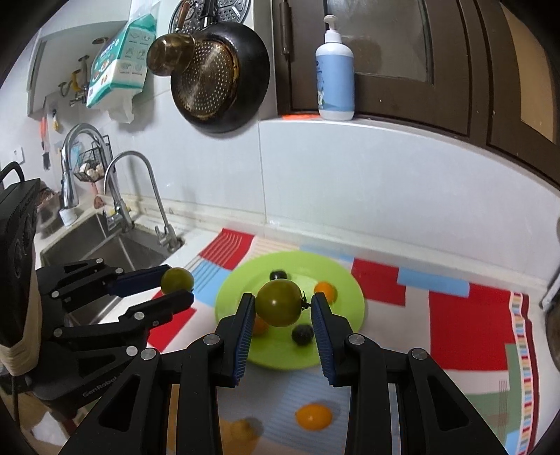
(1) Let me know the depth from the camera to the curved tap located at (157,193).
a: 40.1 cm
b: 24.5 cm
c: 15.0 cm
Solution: a
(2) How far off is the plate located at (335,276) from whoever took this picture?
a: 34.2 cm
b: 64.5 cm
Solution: a
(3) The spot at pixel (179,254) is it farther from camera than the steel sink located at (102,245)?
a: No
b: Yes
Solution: a
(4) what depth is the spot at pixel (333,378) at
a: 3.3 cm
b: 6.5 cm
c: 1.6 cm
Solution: b
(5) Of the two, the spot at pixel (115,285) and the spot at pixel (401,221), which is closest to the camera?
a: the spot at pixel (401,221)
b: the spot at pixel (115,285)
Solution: b
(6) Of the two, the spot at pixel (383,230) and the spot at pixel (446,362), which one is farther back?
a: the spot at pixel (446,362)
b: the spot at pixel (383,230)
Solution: b
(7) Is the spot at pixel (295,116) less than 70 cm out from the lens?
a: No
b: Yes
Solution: b
